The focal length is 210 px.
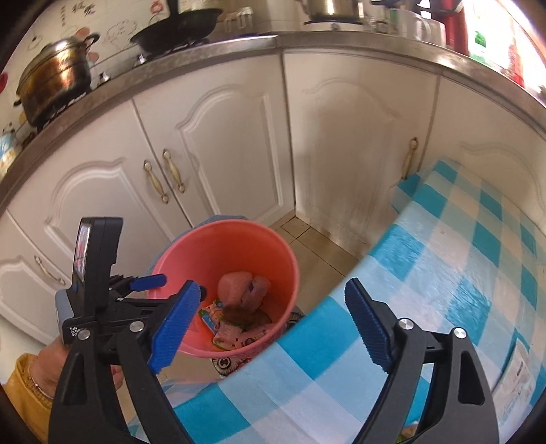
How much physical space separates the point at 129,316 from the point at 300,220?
900mm

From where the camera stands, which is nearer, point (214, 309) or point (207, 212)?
point (214, 309)

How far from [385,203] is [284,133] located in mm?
381

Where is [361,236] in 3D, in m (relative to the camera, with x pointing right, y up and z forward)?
(0.297, -0.034, 0.672)

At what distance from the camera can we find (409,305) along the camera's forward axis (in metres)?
0.143

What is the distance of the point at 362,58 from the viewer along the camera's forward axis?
1.018 feet

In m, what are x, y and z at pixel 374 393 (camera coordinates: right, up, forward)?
(0.072, -0.120, 0.102)

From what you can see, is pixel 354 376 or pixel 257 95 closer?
pixel 354 376

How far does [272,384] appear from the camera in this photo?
11.8 centimetres

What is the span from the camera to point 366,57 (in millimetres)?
300

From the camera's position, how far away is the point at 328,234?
0.878 m

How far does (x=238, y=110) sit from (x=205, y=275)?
417mm

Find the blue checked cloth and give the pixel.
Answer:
(461, 266)

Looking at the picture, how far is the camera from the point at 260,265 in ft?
1.299

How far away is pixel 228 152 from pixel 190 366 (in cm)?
75.9

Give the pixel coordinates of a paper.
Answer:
[519,372]

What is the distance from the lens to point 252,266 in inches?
16.23

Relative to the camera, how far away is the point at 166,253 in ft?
0.987

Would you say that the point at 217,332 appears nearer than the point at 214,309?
Yes
